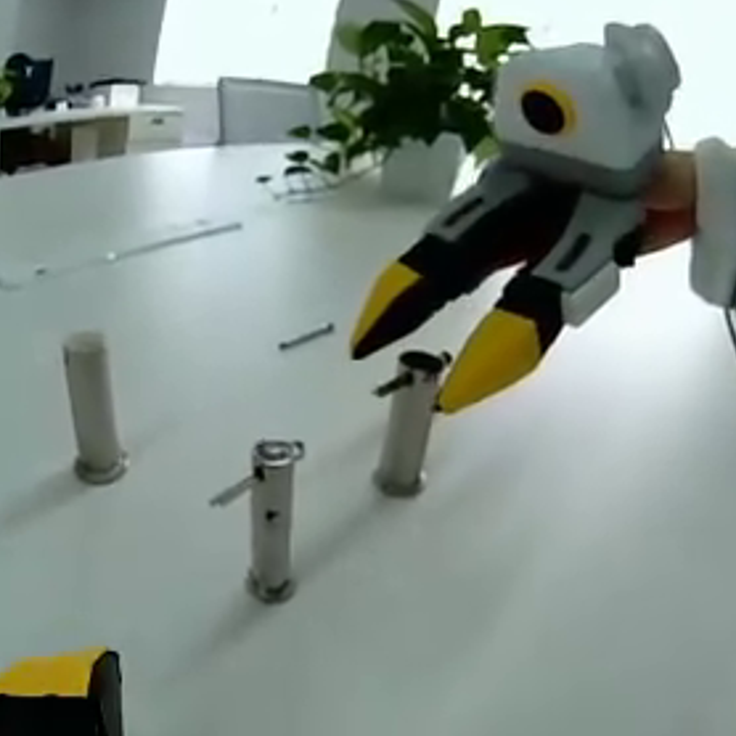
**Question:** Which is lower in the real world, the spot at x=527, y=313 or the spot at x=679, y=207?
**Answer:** the spot at x=527, y=313

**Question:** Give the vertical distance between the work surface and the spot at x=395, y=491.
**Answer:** approximately 0.0 centimeters

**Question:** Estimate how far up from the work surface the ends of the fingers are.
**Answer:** approximately 6.0 centimeters

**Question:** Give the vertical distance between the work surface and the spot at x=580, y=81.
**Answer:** approximately 19.4 centimeters

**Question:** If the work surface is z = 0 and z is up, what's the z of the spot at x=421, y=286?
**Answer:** approximately 8.8 centimeters

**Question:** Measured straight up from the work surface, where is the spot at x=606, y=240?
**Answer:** approximately 12.9 centimeters

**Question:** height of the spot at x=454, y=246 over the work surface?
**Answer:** approximately 10.6 centimeters

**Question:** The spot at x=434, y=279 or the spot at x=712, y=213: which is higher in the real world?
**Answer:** the spot at x=712, y=213

